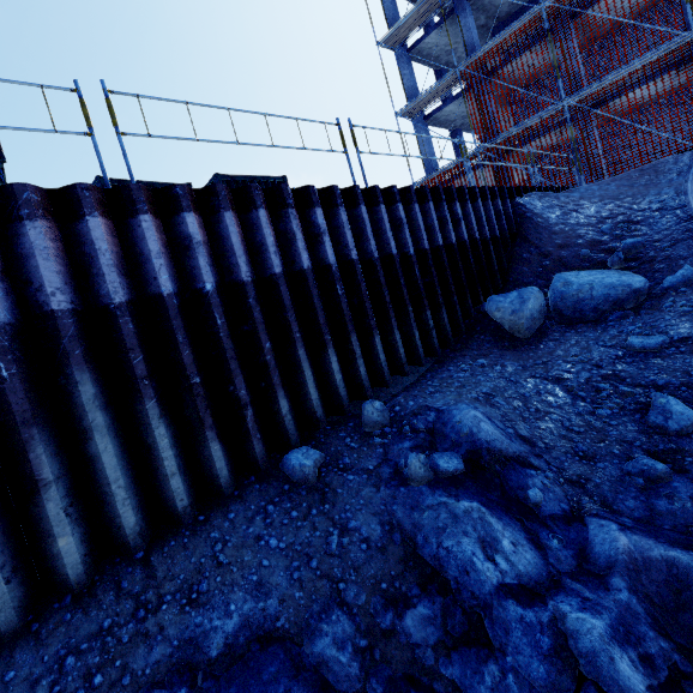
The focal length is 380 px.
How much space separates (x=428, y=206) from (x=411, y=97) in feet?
63.5

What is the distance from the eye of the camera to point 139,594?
3457mm

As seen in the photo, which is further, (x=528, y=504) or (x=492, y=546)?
(x=528, y=504)

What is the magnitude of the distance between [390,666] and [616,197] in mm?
11932

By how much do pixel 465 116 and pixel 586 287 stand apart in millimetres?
21587

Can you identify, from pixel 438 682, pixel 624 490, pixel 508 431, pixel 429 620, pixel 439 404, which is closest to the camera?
pixel 438 682

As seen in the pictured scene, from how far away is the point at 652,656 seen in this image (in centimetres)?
284

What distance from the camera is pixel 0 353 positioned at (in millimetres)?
3241

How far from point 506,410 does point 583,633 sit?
2.69m

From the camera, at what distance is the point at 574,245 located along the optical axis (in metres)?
9.08

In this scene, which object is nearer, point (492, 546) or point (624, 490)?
point (492, 546)

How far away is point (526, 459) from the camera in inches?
176

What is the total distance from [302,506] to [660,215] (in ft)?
32.8

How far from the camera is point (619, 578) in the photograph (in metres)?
3.19

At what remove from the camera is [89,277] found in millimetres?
3810

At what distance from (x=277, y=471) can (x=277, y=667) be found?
1961mm

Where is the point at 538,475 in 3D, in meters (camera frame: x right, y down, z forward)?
(2.10, 1.40, 4.30)

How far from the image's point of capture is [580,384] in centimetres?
548

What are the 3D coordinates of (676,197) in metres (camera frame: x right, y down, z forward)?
(7.70, -3.50, 9.05)

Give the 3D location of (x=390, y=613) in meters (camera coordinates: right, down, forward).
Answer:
(0.36, 2.23, 3.30)

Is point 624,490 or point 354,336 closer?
point 624,490

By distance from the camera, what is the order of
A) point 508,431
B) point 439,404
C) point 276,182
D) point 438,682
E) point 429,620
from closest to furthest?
point 438,682 → point 429,620 → point 508,431 → point 439,404 → point 276,182

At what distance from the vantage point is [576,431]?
15.8ft
